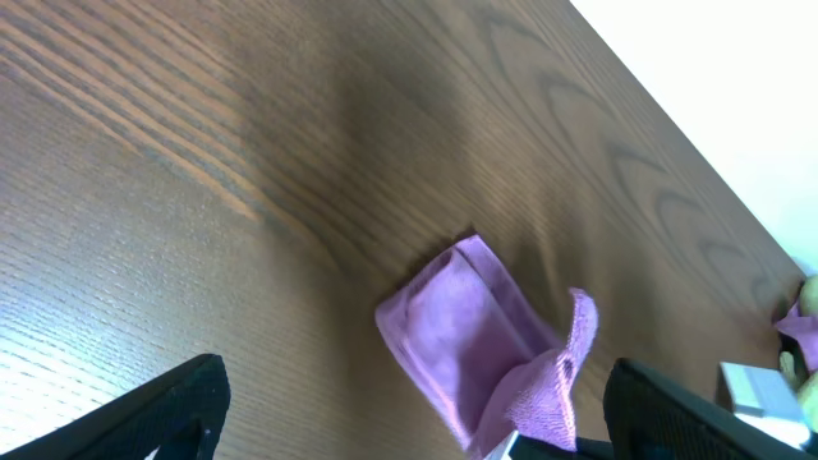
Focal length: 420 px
fingertips to the purple cloth at <487, 362> under 16 cm? nope
